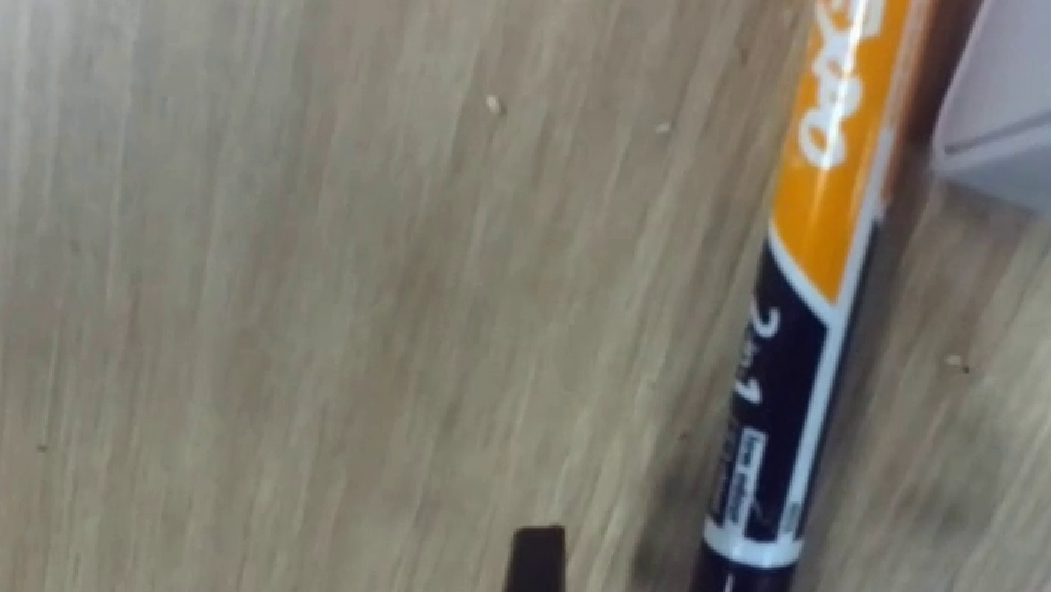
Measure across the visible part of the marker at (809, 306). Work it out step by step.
Actual size ≈ 1.4 cm
Opposite edges: (752, 294), (856, 316)
Apparent size = √((856 - 752)² + (316 - 294)²) = 106 px
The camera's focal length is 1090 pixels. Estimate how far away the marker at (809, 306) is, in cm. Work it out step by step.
Depth = focal length · actual size / apparent size = 1090 · 1.4 / 106 = 14.4 cm
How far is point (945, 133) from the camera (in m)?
0.144
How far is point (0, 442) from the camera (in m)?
0.184
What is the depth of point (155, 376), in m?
0.178
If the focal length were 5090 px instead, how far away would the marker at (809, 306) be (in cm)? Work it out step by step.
Depth = focal length · actual size / apparent size = 5090 · 1.4 / 106 = 67.2 cm
